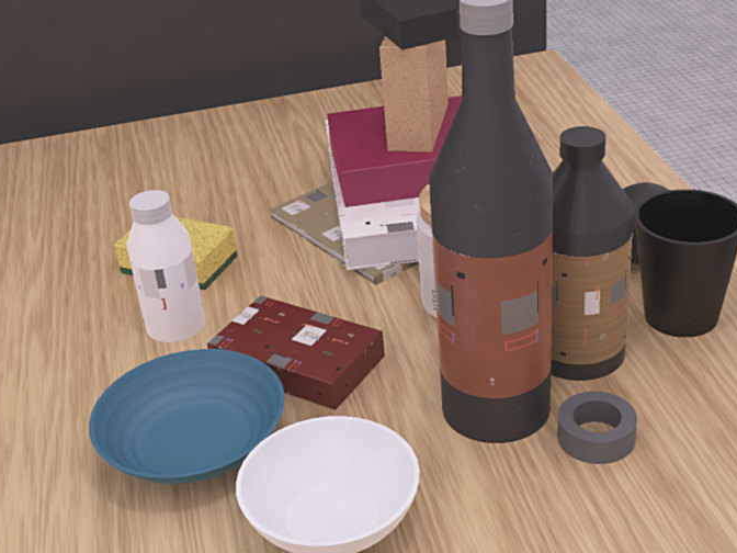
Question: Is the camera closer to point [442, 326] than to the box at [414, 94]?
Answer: Yes

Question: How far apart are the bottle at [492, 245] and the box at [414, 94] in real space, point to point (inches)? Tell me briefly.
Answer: About 11.5 in apart.

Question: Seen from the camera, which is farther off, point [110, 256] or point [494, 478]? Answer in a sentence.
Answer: Point [110, 256] is farther.

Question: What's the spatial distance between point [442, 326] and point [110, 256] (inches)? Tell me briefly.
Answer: Best guess: 15.4 in.

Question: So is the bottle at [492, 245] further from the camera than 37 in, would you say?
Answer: No

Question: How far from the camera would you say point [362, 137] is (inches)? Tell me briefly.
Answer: Somewhere near 39.9 in.

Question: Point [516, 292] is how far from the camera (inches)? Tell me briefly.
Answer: About 28.2 in from the camera.

